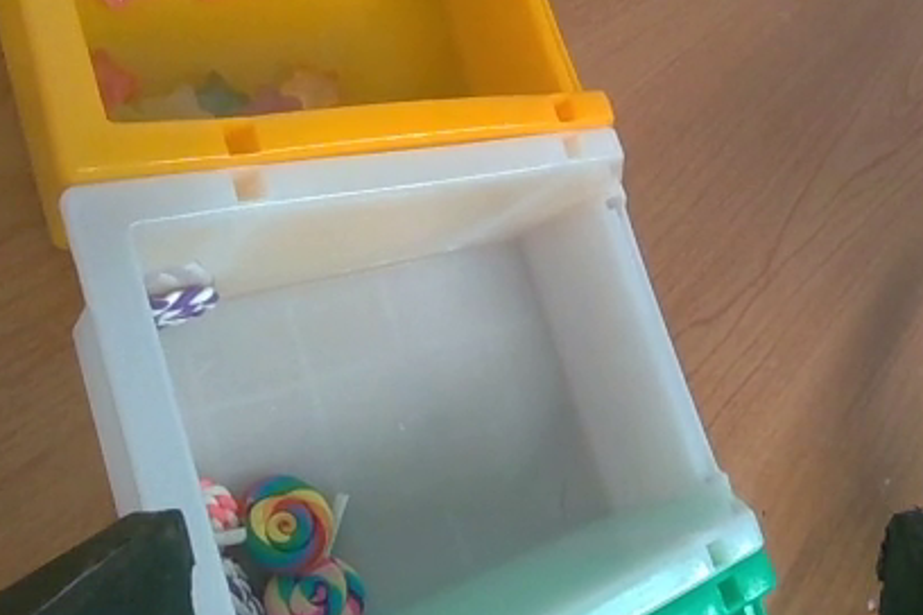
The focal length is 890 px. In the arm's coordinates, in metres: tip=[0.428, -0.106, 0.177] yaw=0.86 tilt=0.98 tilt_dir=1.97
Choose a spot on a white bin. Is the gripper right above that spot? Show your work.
White bin: pixel (587, 383)
Spot straight below the gripper: (184, 603)
Gap right in the image ≈ 0.124 m
Gap up in the image ≈ 0.074 m
Image right, in the arm's axes = (cos(yaw), sin(yaw)) = (cos(0.86), sin(0.86)) = (0.652, 0.758)
Image up, in the arm's axes = (-sin(yaw), cos(yaw)) = (-0.758, 0.652)
Move = gap right × image right + gap up × image up = 0.124 × (0.652, 0.758) + 0.074 × (-0.758, 0.652) = (0.025, 0.142) m
Goal = tip + move = (0.428, -0.106) + (0.025, 0.142) = (0.453, 0.036) m
Length of the move = √(0.025² + 0.142²) = 0.144 m
Lined up (within 0.02 m)? 0.144 ≥ 0.02, so no
